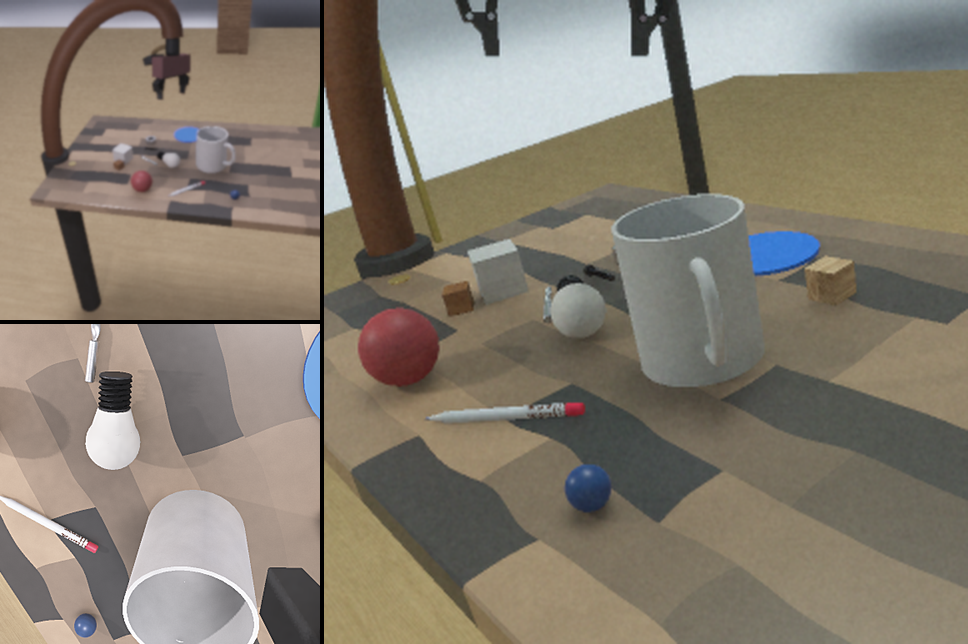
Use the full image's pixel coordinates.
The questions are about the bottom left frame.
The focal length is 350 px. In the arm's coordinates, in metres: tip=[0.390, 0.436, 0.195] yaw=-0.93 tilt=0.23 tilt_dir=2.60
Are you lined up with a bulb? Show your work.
Bulb: at (113, 424)
Spot straight below the gripper: (167, 408)
Gap right in the image: about -0.036 m
Gap up in the image: about -0.005 m
Image right, in the arm's axes = (cos(yaw), sin(yaw)) = (cos(-0.93), sin(-0.93)) = (0.598, -0.802)
Image up, in the arm's axes = (-sin(yaw), cos(yaw)) = (0.802, 0.598)
Move = gap right * image right + gap up * image up = -0.036 * (0.598, -0.802) + (-0.005) * (0.802, 0.598) = (-0.026, 0.026) m
Target = tip + move = (0.390, 0.436) + (-0.026, 0.026) = (0.364, 0.462) m
Length of the move = sqrt((-0.026)^2 + 0.026^2) = 0.037 m
Lined up (within 0.02 m)? 0.037 >= 0.02, so no
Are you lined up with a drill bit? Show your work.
Drill bit: at (93, 353)
Spot straight below the gripper: (167, 408)
Gap right in the image: about -0.060 m
Gap up in the image: about 0.041 m
Image right, in the arm's axes = (cos(yaw), sin(yaw)) = (cos(-0.93), sin(-0.93)) = (0.598, -0.802)
Image up, in the arm's axes = (-sin(yaw), cos(yaw)) = (0.802, 0.598)
Move = gap right * image right + gap up * image up = -0.060 * (0.598, -0.802) + 0.041 * (0.802, 0.598) = (-0.003, 0.073) m
Target = tip + move = (0.390, 0.436) + (-0.003, 0.073) = (0.387, 0.509) m
Length of the move = sqrt((-0.003)^2 + 0.073^2) = 0.073 m
Lined up (within 0.02 m)? 0.073 >= 0.02, so no
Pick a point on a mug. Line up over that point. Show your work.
Mug: at (190, 596)
Spot straight below the gripper: (167, 408)
Gap right in the image: about 0.037 m
Gap up in the image: about -0.160 m
Image right, in the arm's axes = (cos(yaw), sin(yaw)) = (cos(-0.93), sin(-0.93)) = (0.598, -0.802)
Image up, in the arm's axes = (-sin(yaw), cos(yaw)) = (0.802, 0.598)
Move = gap right * image right + gap up * image up = 0.037 * (0.598, -0.802) + (-0.160) * (0.802, 0.598) = (-0.106, -0.125) m
Target = tip + move = (0.390, 0.436) + (-0.106, -0.125) = (0.284, 0.311) m
Length of the move = sqrt((-0.106)^2 + (-0.125)^2) = 0.164 m
Lined up before the move (within 0.02 m)? 0.164 >= 0.02, so no
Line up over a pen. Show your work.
Pen: at (49, 523)
Spot straight below the gripper: (167, 408)
Gap right in the image: about -0.111 m
Gap up in the image: about -0.126 m
Image right, in the arm's axes = (cos(yaw), sin(yaw)) = (cos(-0.93), sin(-0.93)) = (0.598, -0.802)
Image up, in the arm's axes = (-sin(yaw), cos(yaw)) = (0.802, 0.598)
Move = gap right * image right + gap up * image up = -0.111 * (0.598, -0.802) + (-0.126) * (0.802, 0.598) = (-0.167, 0.014) m
Target = tip + move = (0.390, 0.436) + (-0.167, 0.014) = (0.223, 0.450) m
Length of the move = sqrt((-0.167)^2 + 0.014^2) = 0.168 m
Lined up before the move (within 0.02 m)? 0.168 >= 0.02, so no
